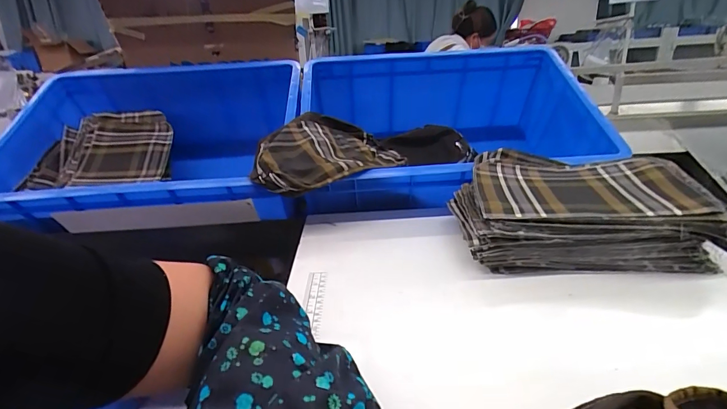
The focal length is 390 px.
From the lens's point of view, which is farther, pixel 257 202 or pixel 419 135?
pixel 419 135

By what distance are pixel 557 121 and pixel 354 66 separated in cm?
45.7

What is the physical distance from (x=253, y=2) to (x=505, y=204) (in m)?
0.689

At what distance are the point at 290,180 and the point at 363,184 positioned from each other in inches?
4.56

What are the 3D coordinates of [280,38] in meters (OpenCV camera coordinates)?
(-0.197, -0.395, 0.923)

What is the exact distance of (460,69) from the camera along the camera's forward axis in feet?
2.724

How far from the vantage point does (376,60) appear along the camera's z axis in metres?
0.791

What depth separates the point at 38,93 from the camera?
704 millimetres

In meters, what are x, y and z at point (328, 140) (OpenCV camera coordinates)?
(-0.060, -0.109, 0.658)

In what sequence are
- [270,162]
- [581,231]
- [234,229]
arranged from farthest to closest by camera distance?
[234,229] > [270,162] > [581,231]

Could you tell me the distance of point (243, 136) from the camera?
811 millimetres

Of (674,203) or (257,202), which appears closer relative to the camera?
(674,203)

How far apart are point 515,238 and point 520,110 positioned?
56.6 centimetres

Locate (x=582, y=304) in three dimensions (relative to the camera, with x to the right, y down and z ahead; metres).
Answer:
(0.232, 0.105, 0.409)

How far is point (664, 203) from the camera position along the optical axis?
0.449 meters

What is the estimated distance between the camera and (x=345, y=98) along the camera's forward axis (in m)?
0.873

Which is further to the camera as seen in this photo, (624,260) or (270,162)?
(270,162)

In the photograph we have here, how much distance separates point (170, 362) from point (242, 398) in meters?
0.075

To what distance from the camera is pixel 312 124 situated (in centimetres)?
65.2

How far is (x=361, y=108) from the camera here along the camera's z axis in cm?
91.8

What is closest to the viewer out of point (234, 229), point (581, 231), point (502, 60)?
point (581, 231)

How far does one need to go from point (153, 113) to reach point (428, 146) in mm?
563

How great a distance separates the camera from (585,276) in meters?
0.450
